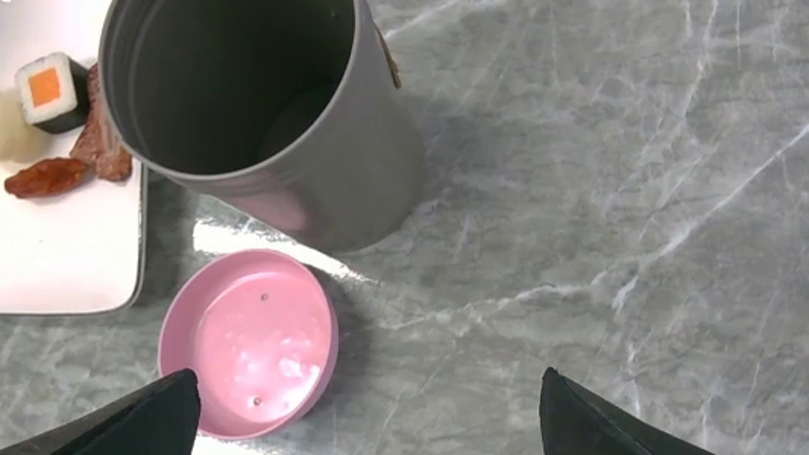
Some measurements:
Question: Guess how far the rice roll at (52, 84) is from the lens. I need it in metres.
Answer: 0.377 metres

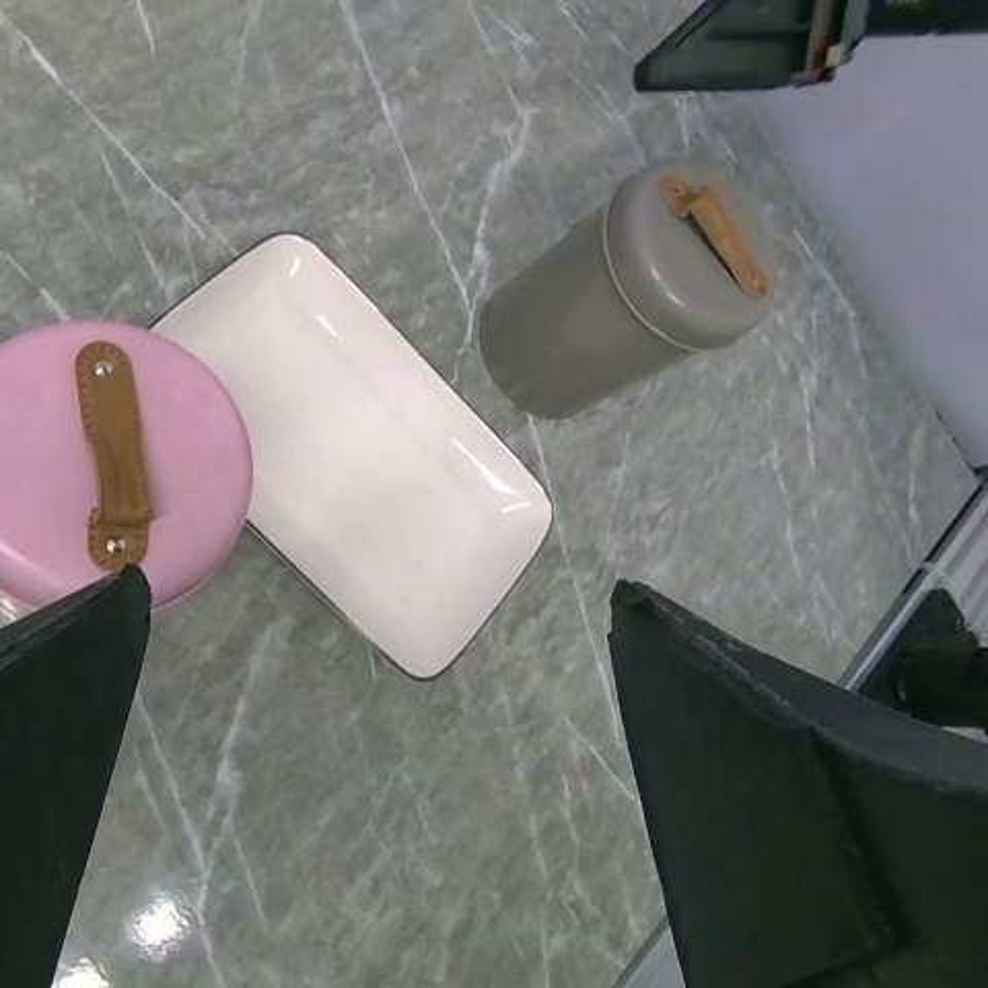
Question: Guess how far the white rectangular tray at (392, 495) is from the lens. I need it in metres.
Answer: 0.490 metres

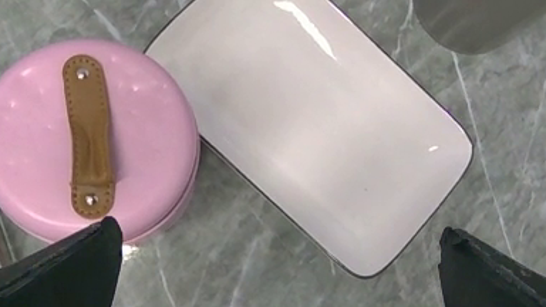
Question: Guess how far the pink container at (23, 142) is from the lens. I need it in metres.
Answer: 0.266 metres

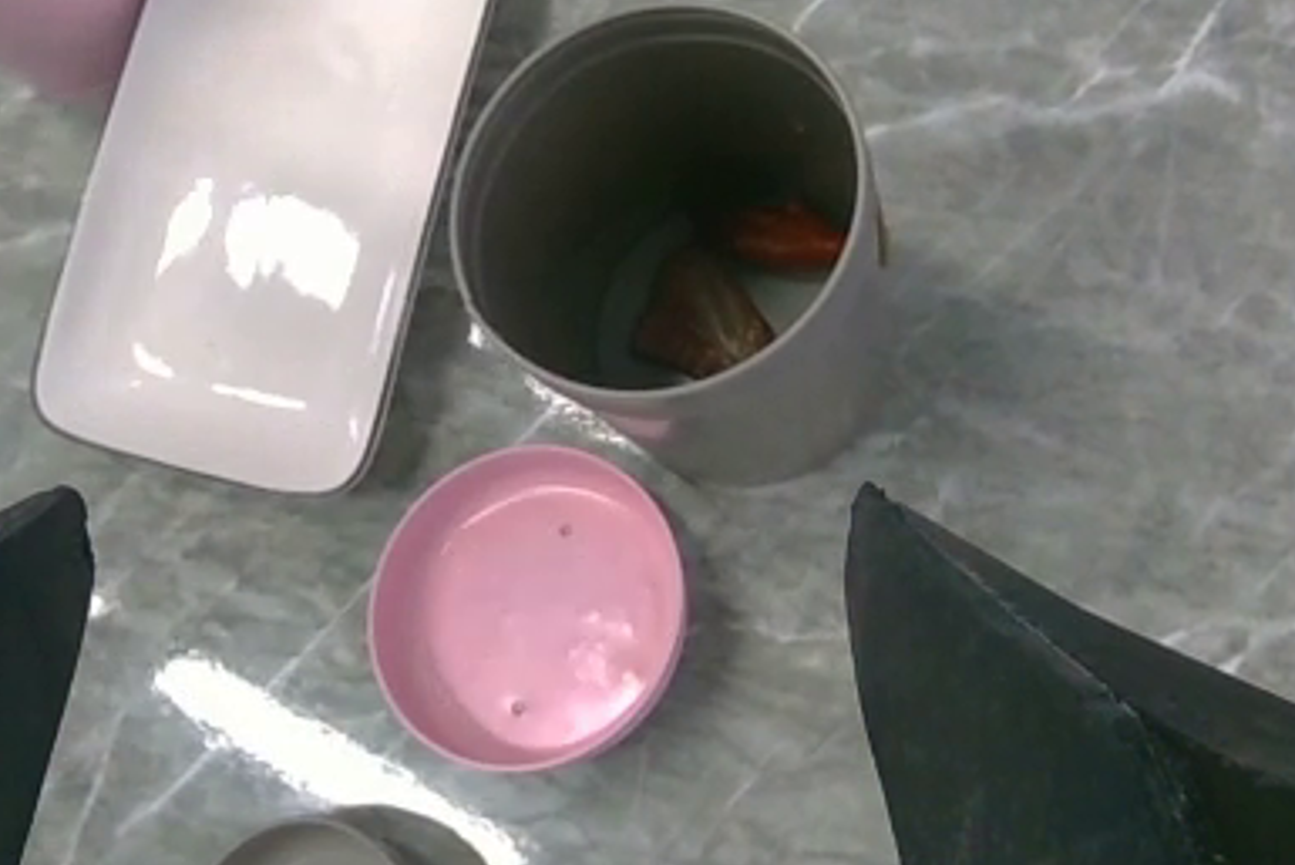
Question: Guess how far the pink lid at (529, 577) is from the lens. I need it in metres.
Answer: 0.470 metres

